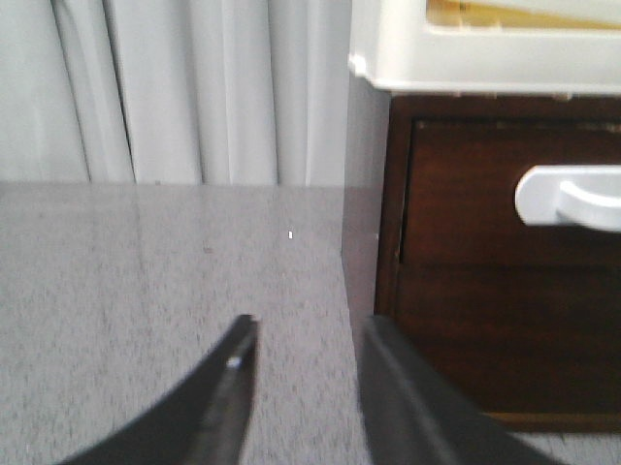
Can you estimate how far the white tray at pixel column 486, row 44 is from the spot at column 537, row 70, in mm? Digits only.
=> 29
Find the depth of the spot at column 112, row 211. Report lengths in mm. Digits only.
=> 677
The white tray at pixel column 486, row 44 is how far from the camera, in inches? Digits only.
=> 9.3
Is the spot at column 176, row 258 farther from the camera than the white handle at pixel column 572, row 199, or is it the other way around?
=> spot at column 176, row 258
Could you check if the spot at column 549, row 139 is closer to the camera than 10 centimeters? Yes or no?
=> no
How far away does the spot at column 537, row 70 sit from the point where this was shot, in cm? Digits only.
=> 23.9
